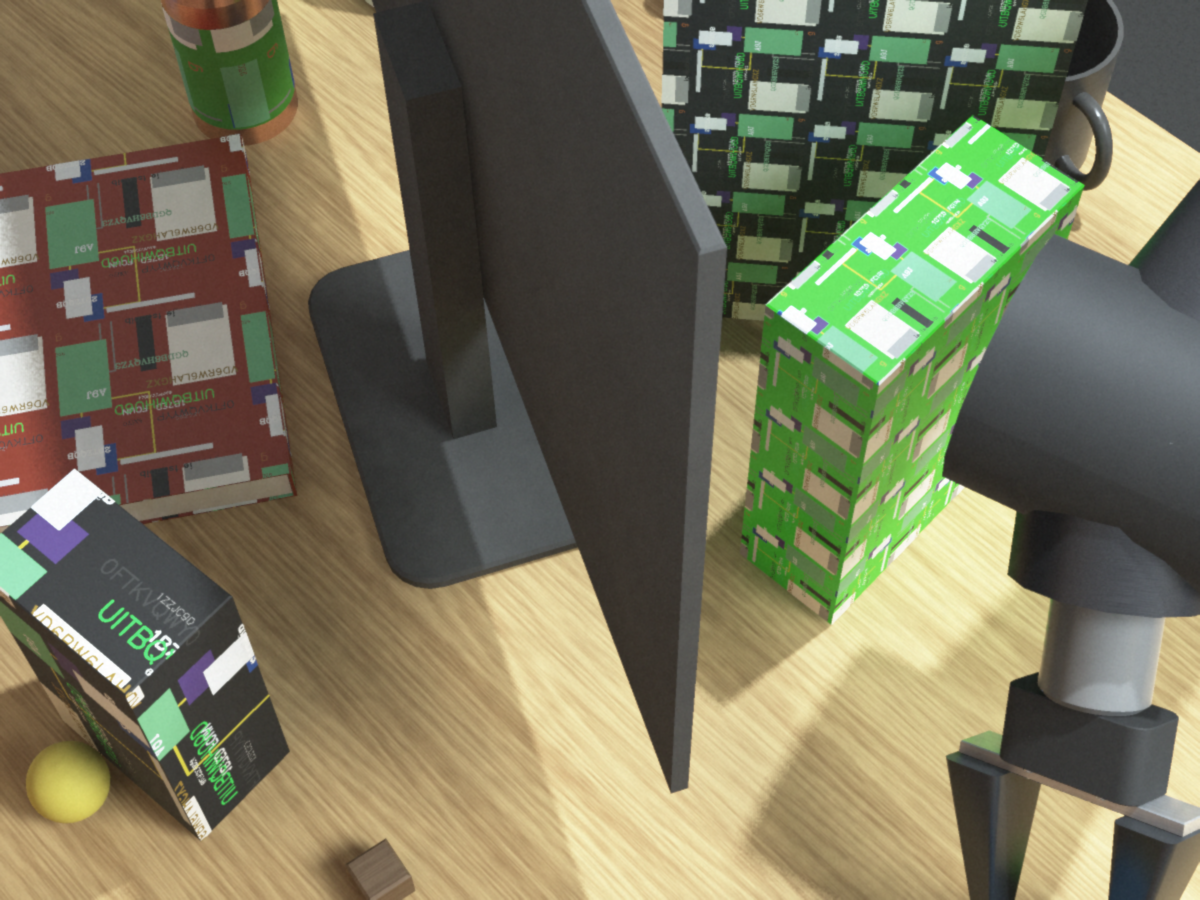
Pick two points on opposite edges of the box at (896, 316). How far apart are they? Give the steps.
Physical size ≈ 26.5 cm
Edge pixels: (784, 588), (979, 120)
Apparent size = √((979 − 784)² + (588 − 120)²) = 507 px
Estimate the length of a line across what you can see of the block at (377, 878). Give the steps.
Physical size ≈ 2.4 cm
Edge pixels: (358, 891), (402, 863)
Apparent size = √((402 − 358)² + (891 − 863)²) = 52 px
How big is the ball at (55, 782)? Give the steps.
Physical size ≈ 3.9 cm
Edge pixels: (26, 782), (109, 782)
Apparent size = 109 − 26 = 83 px
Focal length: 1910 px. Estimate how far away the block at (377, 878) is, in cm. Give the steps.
Distance = focal length × physical size / apparent size = 1910 × 2.4 / 52 = 88.2 cm
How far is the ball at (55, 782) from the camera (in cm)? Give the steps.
Distance = focal length × physical size / apparent size = 1910 × 3.9 / 83 = 89.7 cm
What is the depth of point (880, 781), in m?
0.948
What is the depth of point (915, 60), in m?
0.912
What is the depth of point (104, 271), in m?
1.096
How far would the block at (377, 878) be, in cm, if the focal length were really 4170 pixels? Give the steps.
Distance = focal length × physical size / apparent size = 4170 × 2.4 / 52 = 192.5 cm
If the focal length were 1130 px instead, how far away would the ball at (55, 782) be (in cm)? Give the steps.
Distance = focal length × physical size / apparent size = 1130 × 3.9 / 83 = 53.1 cm
